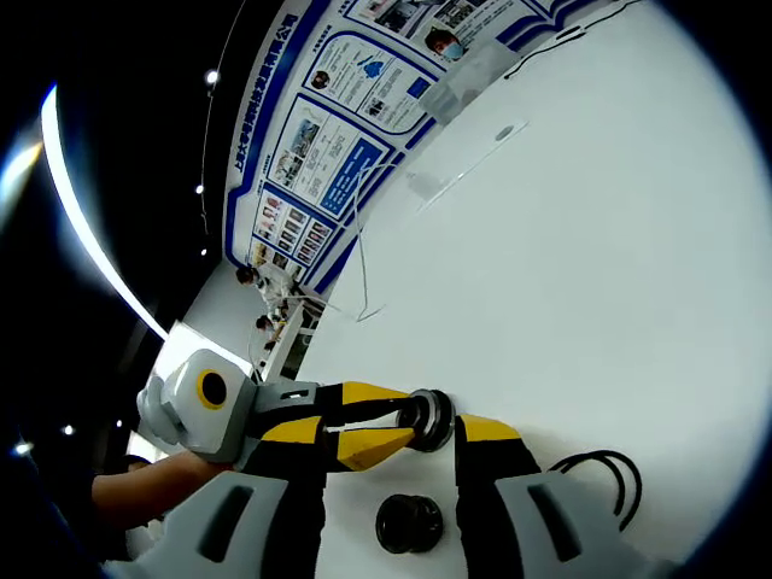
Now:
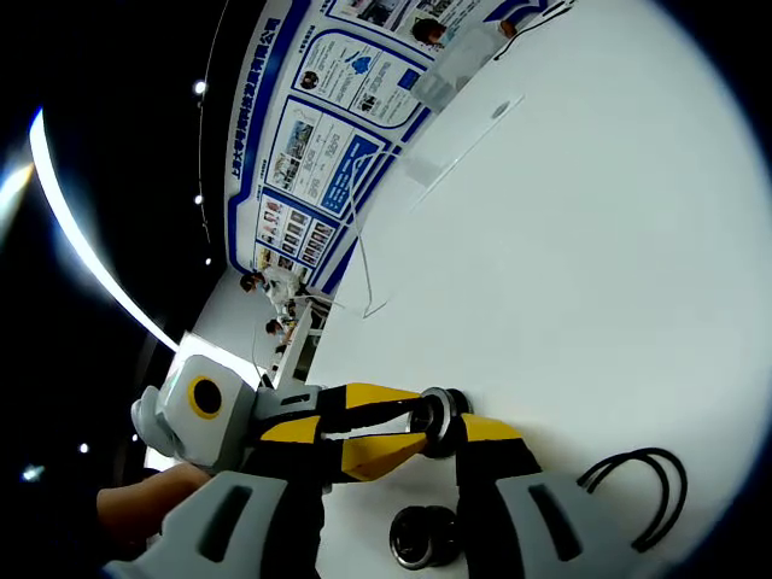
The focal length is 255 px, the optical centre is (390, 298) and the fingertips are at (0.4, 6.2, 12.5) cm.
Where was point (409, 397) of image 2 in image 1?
[399, 396]
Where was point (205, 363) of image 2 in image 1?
[212, 357]
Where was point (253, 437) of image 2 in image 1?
[255, 431]
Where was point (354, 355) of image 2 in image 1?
[346, 355]
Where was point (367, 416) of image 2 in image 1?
[361, 412]
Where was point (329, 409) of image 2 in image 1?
[327, 404]
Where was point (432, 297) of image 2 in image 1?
[424, 309]
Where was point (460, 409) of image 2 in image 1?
[445, 409]
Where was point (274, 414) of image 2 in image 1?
[273, 407]
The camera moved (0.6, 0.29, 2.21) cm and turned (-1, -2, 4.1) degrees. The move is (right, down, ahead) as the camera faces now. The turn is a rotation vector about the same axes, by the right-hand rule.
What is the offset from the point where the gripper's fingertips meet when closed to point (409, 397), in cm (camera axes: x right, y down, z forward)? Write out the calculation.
In image 1: (399, 396)
Lens distortion: small
Corrected for the turn = (399, 396) rotated by (1, 2, -4.1) degrees = (415, 390)
Parallax in y = 390 - 397 = -7 px, too small to triangulate
Depth by eye ≈ 14.5 cm
Right of the camera ≈ 1.1 cm
Down from the camera ≈ 5.9 cm
Offset = (right, down, depth) - fingertips = (1.1, 5.9, 14.5) - (0.4, 6.2, 12.5) = (0.7, -0.3, 2.0) cm
Is that point where the fingertips would close? no
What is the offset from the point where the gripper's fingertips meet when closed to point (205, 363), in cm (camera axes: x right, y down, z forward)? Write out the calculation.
In image 1: (212, 357)
Lens distortion: too large to triangulate
Depth by eye ≈ 13.1 cm
Right of the camera ≈ -12.1 cm
Down from the camera ≈ 4.3 cm
Offset = (right, down, depth) - fingertips = (-12.1, 4.3, 13.1) - (0.4, 6.2, 12.5) = (-12.5, -1.9, 0.6) cm
Is that point where the fingertips would close? no
